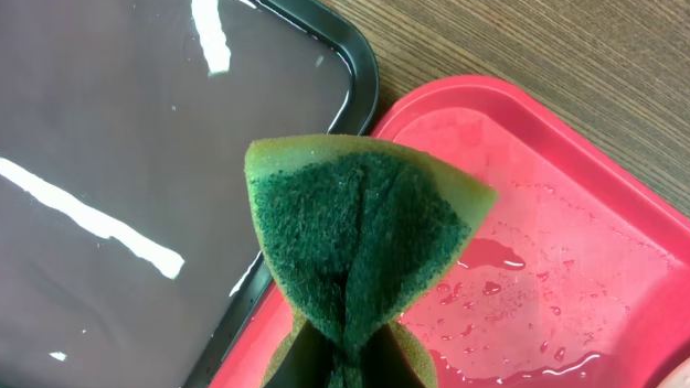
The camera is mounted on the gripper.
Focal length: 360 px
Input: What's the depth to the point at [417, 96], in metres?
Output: 0.155 metres
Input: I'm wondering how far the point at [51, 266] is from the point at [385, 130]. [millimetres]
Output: 186 millimetres
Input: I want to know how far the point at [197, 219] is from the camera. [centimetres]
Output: 18.3 centimetres
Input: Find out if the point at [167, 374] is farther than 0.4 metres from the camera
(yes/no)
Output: No
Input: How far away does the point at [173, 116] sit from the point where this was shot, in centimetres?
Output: 16.8 centimetres
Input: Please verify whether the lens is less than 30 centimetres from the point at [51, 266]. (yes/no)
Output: Yes
